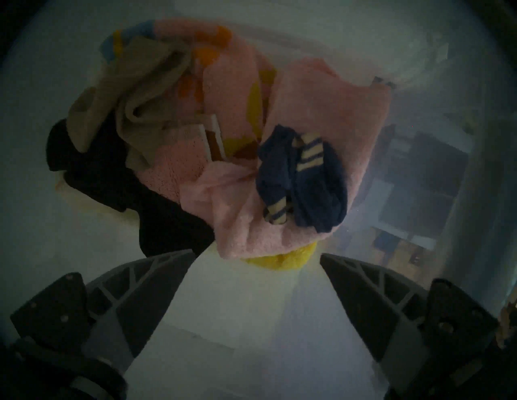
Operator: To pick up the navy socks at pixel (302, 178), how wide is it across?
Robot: 77 millimeters.
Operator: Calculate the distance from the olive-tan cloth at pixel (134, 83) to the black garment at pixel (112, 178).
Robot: 97 millimeters.
